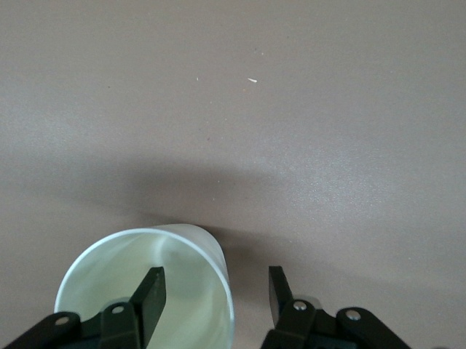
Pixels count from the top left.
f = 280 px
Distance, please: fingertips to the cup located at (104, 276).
~0.06 meters
